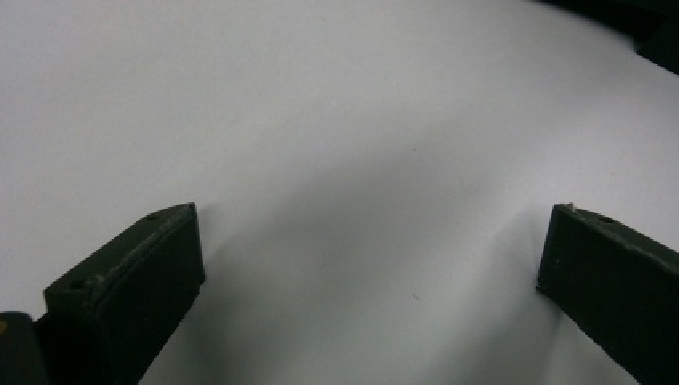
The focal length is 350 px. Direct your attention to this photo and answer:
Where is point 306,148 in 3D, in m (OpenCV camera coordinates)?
(-0.012, -0.016, 0.125)

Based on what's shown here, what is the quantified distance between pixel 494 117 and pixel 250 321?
0.111m

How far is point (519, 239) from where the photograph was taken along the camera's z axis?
0.338 ft

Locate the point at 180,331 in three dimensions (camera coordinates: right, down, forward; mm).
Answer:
(-40, 35, 86)

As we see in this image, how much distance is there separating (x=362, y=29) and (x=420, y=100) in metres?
0.043

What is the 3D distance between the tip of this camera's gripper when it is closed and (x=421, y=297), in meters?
0.030

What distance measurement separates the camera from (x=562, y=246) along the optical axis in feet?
0.273

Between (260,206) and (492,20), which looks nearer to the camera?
(260,206)

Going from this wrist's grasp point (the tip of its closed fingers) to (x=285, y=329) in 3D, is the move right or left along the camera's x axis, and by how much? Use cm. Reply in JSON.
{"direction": "left", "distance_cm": 2.5}

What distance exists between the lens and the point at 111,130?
5.05 inches

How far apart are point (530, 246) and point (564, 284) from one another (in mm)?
18

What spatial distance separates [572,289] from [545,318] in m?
0.013

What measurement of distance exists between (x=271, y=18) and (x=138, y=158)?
0.081m

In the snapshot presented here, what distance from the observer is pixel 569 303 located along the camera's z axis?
0.269ft

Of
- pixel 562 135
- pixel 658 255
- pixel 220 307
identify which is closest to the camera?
pixel 658 255

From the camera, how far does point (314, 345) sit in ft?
0.326

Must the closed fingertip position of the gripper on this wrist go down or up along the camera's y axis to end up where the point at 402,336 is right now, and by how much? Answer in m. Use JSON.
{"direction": "down", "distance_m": 0.034}

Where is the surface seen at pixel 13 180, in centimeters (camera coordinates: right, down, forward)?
(-11.4, -0.4, 12.0)

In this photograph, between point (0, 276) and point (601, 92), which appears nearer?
point (0, 276)

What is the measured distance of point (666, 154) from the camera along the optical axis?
125 mm

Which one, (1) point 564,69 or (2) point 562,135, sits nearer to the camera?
(2) point 562,135

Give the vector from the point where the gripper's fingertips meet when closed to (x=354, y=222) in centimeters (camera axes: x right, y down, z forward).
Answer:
(-0.5, 0.2, 0.1)

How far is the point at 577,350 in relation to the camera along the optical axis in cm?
8.6

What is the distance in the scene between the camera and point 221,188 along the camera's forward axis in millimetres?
116

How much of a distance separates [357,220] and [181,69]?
0.095 meters

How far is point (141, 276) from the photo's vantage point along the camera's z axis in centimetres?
6.3

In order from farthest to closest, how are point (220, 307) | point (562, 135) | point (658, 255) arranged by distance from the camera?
point (562, 135)
point (220, 307)
point (658, 255)
